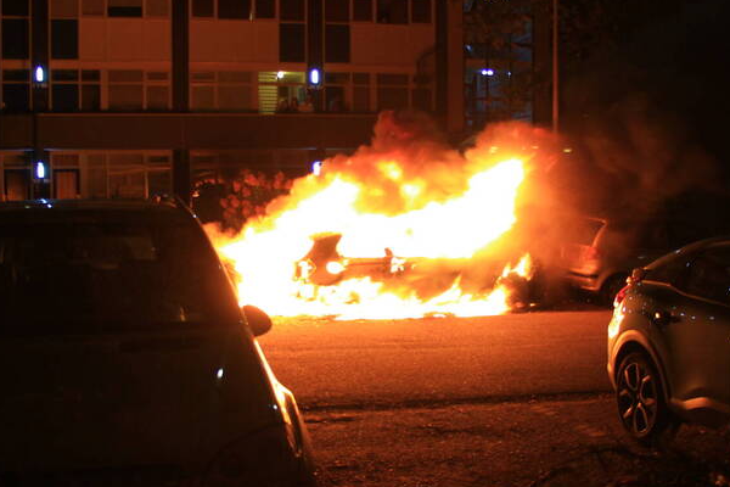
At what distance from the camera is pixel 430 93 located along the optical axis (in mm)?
39175

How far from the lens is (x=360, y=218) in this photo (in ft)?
61.6

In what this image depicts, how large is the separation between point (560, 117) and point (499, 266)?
9.17 metres

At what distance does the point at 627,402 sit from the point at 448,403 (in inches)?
64.4

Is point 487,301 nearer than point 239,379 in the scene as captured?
No

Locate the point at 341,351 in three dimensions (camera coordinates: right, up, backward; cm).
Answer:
(-25, -112, -1136)

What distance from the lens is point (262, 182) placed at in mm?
26005

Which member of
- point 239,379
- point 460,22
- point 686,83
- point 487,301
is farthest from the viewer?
point 460,22

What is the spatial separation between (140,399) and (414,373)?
19.9 feet

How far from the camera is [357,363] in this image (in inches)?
415

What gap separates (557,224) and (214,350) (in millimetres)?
12359

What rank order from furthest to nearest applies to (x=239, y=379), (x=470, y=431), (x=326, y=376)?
(x=326, y=376) > (x=470, y=431) > (x=239, y=379)

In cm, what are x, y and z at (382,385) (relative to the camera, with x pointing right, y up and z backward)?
(15, -122, -938)

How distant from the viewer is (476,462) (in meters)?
6.76

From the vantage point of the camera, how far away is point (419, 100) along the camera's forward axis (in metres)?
39.1

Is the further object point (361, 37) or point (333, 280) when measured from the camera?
point (361, 37)

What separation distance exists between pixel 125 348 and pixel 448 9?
117 ft

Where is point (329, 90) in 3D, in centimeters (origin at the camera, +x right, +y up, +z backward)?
(-127, 541, -3843)

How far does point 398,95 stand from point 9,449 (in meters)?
35.8

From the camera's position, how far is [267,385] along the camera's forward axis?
14.1ft

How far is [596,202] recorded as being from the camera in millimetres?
16637

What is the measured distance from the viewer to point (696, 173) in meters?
19.1

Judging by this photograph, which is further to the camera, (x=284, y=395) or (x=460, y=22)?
(x=460, y=22)
